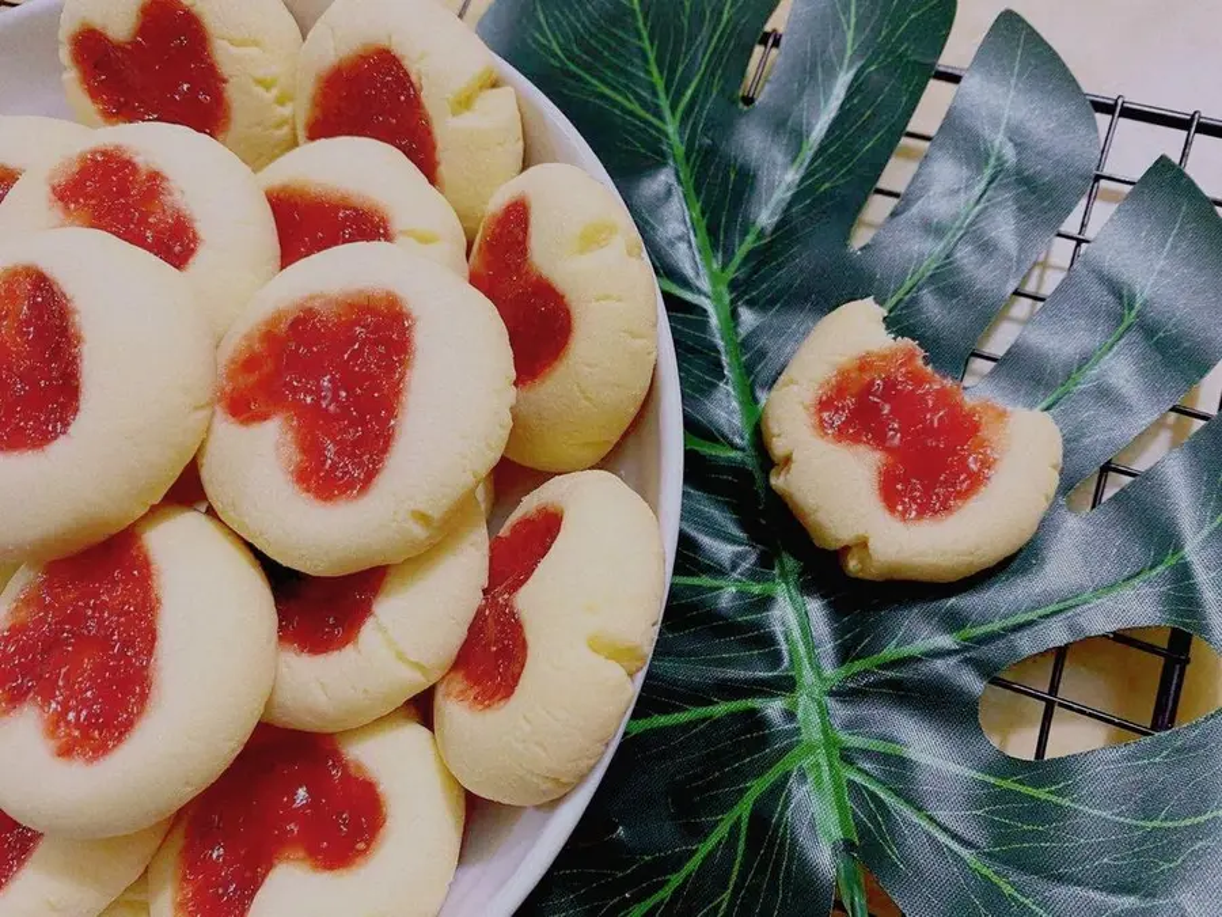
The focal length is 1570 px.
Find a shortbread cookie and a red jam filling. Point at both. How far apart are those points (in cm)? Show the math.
Shortbread cookie: at (357, 408), depth ≈ 22.7 cm
Red jam filling: at (326, 385), depth ≈ 22.7 cm
Gap across the image ≈ 0.6 cm
Depth gap = 22.7 − 22.7 = 0.0 cm
Straight-line distance = √(gap across the image² + depth gap²) = √(0.6² + 0.0²) = 0.6 cm
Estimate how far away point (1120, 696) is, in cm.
27.6
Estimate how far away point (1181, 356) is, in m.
0.271
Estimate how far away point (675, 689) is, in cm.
26.7
